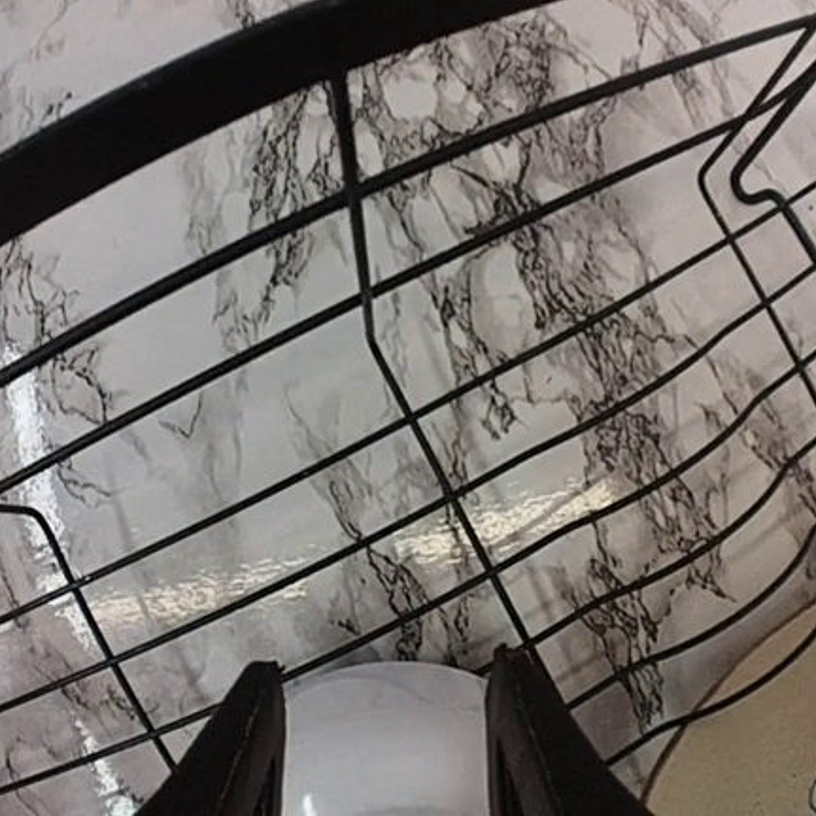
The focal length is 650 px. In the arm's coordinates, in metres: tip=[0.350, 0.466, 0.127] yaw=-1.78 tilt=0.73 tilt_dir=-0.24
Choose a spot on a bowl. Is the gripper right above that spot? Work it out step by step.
Bowl: at (371, 750)
Going straight down, the gripper lands at: (369, 605)
Error right in the image ≈ 0.001 m
Error up in the image ≈ -0.051 m
Image right, in the arm's axes = (cos(yaw), sin(yaw)) = (cos(-1.78), sin(-1.78)) = (-0.208, -0.978)
Image up, in the arm's axes = (-sin(yaw), cos(yaw)) = (0.978, -0.208)
Move = error right × image right + error up × image up = 0.001 × (-0.208, -0.978) + (-0.051) × (0.978, -0.208) = (-0.050, 0.010) m
New position = tip + move = (0.350, 0.466) + (-0.050, 0.010) = (0.300, 0.476) m
Length of the move = √((-0.050)² + 0.010²) = 0.051 m
Lined up (within 0.02 m)? 0.051 ≥ 0.02, so no
